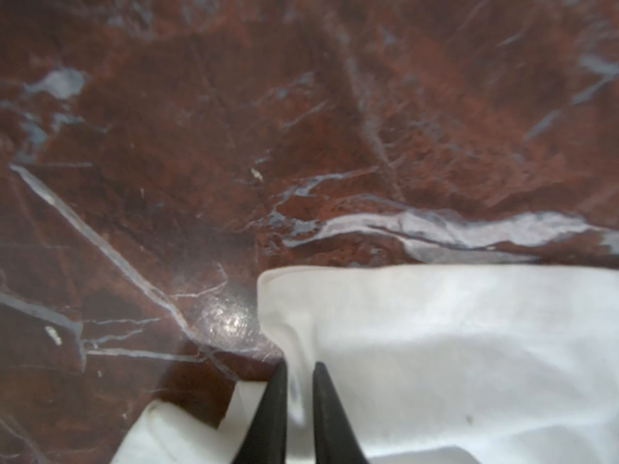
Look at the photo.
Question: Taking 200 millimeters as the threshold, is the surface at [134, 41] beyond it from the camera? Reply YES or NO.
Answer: NO.

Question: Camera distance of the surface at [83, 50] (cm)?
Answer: 7.3 centimeters.

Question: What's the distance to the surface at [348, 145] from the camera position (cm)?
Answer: 8.1 centimeters.

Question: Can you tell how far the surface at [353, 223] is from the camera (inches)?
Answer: 3.5 inches.

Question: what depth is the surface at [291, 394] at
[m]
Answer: 0.099 meters.

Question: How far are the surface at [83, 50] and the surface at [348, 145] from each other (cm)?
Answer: 8.2 centimeters.

